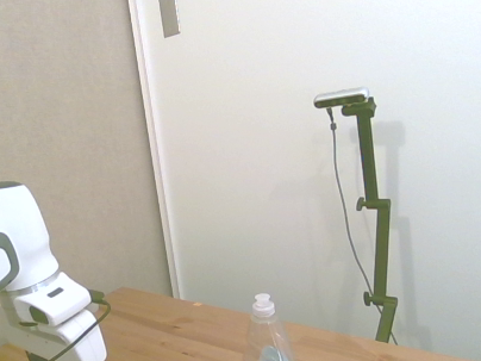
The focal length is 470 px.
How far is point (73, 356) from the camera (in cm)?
59.2
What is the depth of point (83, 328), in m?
0.58
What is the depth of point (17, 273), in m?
0.55
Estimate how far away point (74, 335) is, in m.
0.57
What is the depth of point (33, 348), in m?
0.65
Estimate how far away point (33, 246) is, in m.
0.57
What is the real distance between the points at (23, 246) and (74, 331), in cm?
12.0
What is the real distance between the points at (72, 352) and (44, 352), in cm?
7.0
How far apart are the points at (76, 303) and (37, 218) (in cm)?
11.5
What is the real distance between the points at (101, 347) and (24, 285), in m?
0.12
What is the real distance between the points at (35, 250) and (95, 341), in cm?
13.5
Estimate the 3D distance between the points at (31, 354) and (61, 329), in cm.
15.4
